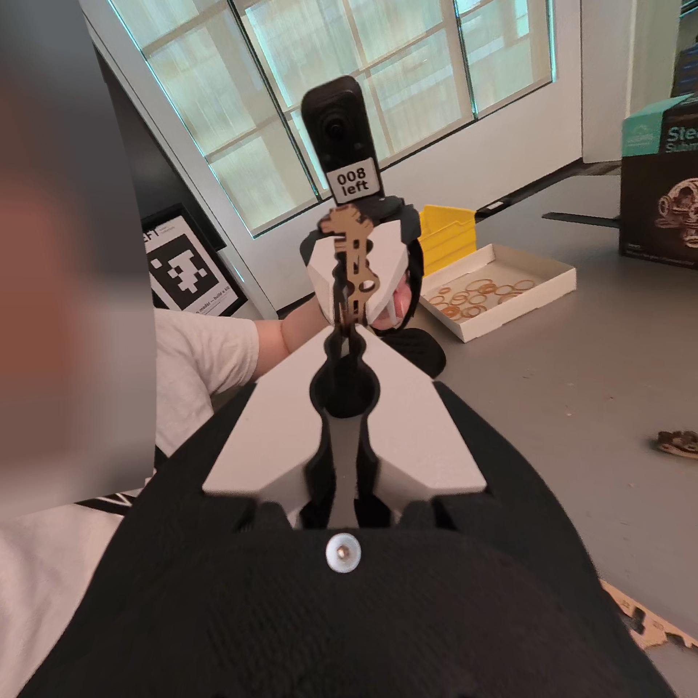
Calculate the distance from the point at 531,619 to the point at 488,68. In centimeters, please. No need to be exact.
351
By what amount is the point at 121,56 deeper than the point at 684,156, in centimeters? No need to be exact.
166
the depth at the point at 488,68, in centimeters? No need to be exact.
241
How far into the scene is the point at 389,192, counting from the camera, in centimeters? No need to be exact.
265
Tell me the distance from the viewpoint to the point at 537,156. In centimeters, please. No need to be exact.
271
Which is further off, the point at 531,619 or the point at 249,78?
point at 249,78
